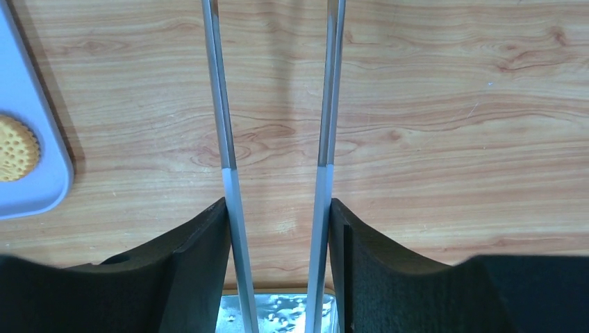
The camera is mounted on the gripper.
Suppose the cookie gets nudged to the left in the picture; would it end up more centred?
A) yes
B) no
B) no
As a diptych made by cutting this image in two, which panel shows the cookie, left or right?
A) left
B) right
A) left
